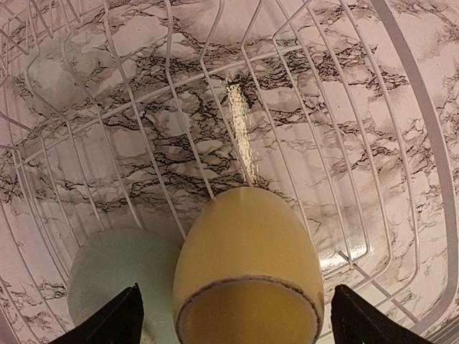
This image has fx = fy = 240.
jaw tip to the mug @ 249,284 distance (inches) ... 1.0
